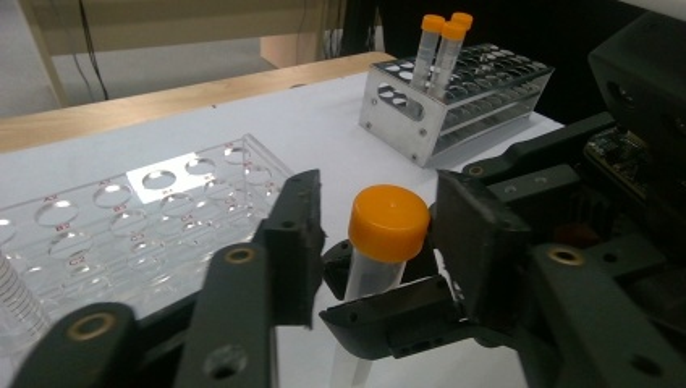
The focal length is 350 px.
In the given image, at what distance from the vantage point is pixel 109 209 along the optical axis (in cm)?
17.5

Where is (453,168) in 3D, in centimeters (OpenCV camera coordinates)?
(11.8, -2.7, 37.4)

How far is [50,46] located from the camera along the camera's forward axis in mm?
1179

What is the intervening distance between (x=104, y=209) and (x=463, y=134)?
1.118ft

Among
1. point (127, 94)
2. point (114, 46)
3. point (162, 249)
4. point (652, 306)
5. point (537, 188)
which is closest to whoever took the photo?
point (652, 306)

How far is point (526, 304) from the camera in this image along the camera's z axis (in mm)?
68

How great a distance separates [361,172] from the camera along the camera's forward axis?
34.7 cm

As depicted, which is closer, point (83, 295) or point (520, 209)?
point (520, 209)

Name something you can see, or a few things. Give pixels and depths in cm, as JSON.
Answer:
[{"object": "orange cap", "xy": [389, 222], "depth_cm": 9.2}]

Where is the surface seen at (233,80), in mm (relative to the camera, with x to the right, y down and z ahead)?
(-157, -165, 506)

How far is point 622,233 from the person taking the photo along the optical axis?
101 mm

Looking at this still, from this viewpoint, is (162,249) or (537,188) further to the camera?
(162,249)

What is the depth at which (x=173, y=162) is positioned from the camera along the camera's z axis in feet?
0.683

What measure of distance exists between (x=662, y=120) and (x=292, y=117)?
354 millimetres

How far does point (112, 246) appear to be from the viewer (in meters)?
0.159

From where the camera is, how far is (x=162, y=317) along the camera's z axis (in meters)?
0.066

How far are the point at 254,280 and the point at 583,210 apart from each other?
0.365ft

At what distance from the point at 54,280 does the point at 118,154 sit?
8.04 inches
